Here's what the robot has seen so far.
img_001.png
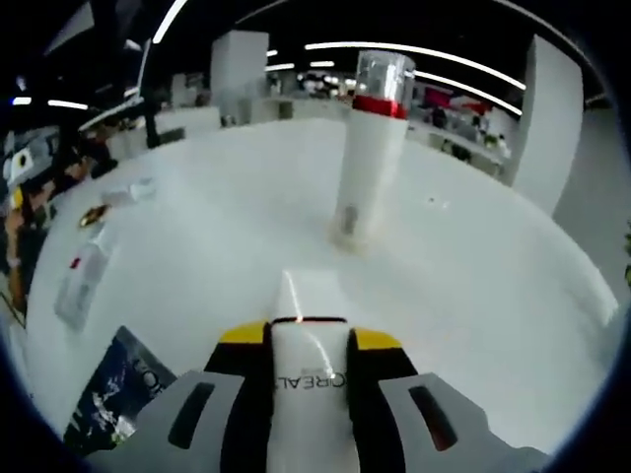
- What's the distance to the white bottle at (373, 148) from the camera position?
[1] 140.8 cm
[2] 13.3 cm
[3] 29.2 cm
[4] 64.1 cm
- 2
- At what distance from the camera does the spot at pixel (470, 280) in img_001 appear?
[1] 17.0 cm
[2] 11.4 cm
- 1
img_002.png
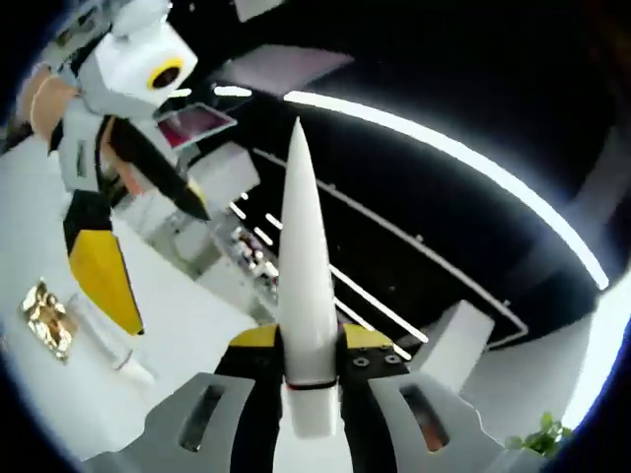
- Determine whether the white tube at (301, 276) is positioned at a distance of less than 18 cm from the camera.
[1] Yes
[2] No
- 1
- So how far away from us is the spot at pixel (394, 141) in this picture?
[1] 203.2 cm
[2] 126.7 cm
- 1
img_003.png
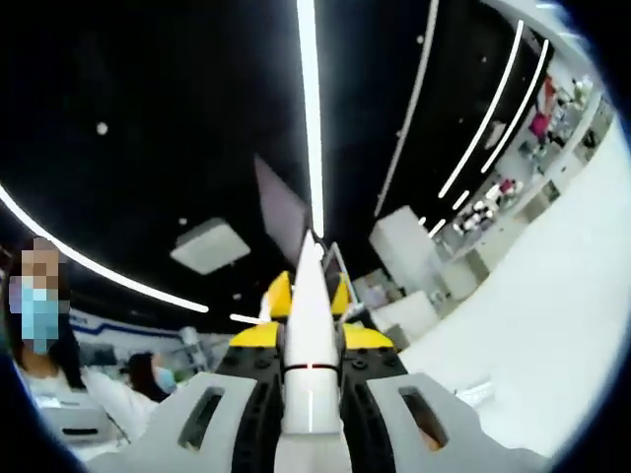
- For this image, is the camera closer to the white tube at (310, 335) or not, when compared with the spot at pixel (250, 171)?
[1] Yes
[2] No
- 1
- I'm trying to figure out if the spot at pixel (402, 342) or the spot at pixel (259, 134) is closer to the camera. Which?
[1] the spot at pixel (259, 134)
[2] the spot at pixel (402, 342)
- 2
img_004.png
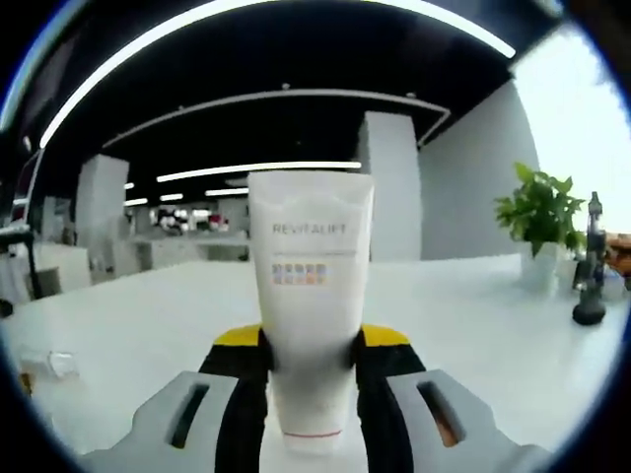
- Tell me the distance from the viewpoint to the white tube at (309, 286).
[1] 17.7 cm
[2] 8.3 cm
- 2
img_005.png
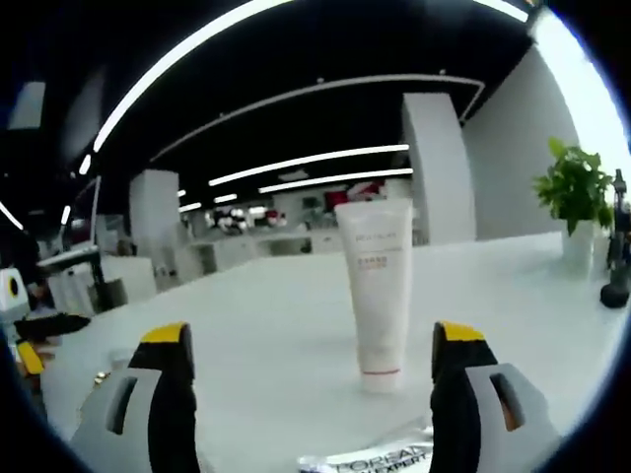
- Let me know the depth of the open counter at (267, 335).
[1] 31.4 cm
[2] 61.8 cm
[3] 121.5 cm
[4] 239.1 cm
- 1
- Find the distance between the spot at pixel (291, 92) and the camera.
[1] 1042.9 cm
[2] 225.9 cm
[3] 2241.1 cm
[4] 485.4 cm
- 2
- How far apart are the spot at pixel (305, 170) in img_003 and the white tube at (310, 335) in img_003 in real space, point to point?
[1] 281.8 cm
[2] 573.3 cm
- 1
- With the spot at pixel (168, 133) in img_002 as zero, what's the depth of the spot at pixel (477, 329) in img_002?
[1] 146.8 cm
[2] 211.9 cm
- 1
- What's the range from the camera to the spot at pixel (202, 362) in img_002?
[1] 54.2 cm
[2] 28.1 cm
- 2
